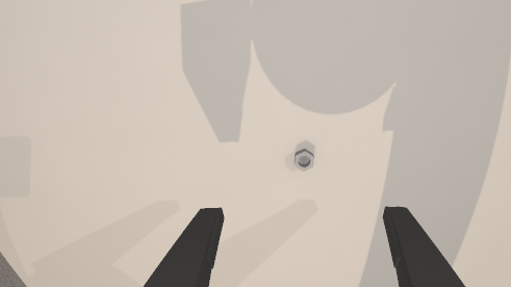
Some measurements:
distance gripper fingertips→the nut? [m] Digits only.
0.034

